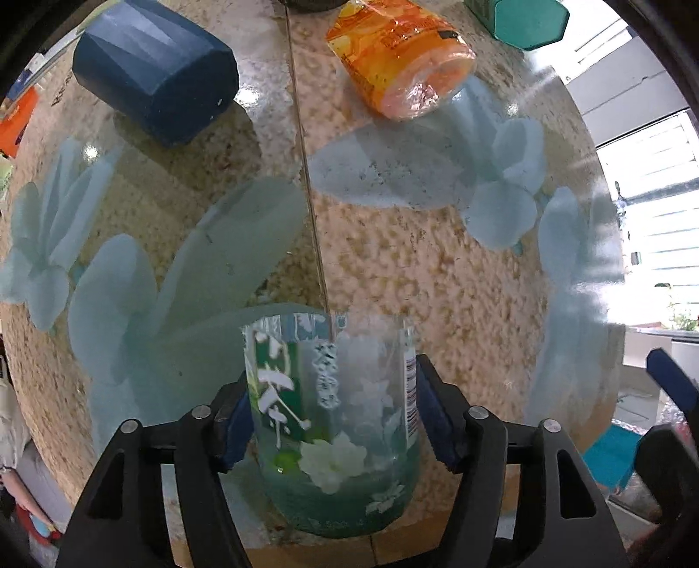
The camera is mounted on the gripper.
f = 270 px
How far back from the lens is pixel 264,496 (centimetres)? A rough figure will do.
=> Approximately 12 centimetres.
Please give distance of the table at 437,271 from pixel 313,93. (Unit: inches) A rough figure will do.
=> 5 inches or so.
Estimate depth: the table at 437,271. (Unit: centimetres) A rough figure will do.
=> That's 14 centimetres.
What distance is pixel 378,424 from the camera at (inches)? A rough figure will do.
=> About 3 inches from the camera.
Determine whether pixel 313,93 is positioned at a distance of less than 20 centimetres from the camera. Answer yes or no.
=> Yes
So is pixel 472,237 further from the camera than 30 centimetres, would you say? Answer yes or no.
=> No
